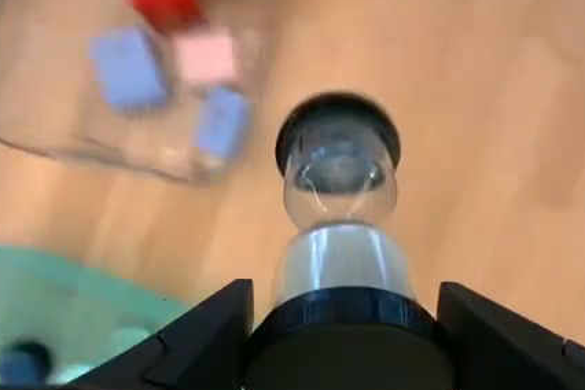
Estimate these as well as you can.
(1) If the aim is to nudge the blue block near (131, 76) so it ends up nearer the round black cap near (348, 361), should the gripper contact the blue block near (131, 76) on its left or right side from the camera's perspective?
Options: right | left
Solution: left
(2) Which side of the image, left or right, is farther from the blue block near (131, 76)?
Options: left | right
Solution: right
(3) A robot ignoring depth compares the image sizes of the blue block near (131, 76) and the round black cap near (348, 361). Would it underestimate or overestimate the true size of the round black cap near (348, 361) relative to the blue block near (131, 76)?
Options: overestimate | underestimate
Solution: overestimate
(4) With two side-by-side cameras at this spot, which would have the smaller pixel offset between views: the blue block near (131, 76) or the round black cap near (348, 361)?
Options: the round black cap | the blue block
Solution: the blue block
